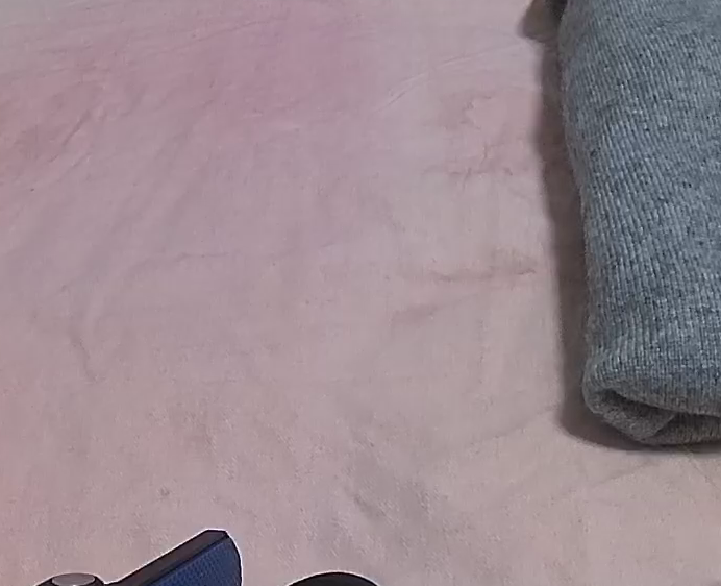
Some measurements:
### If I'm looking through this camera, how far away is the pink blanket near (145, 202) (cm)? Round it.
29 cm.

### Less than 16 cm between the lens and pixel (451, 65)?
No.

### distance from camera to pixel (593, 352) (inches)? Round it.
7 in.

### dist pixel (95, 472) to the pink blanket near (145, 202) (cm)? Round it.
13 cm.

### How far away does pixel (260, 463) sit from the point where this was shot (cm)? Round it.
19 cm.

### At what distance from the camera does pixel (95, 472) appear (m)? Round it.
0.20 m.

